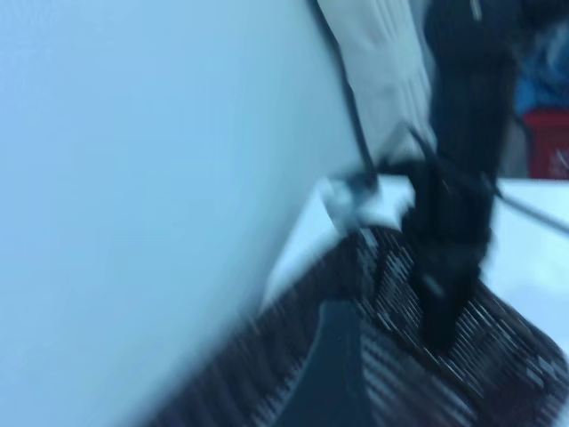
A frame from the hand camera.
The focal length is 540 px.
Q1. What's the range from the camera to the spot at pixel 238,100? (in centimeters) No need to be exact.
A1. Looks like 94 centimeters.

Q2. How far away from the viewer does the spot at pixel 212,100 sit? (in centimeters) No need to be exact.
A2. Around 87 centimeters.

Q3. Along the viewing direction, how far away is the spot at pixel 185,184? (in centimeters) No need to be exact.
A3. 82 centimeters, roughly.

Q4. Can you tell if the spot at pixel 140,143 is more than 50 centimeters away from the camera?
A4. yes

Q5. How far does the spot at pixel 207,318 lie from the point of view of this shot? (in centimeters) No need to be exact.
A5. Around 88 centimeters.

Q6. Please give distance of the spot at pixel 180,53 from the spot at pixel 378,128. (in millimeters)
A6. Around 814 millimeters.

